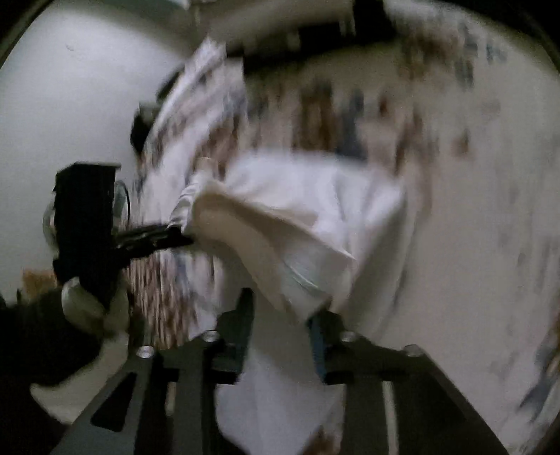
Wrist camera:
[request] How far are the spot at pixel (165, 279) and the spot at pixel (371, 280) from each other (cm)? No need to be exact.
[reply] 39 cm
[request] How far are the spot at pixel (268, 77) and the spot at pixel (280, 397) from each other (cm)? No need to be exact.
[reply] 48 cm
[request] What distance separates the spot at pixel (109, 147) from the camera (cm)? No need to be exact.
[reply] 145 cm
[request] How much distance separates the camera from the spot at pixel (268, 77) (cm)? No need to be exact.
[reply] 32 cm
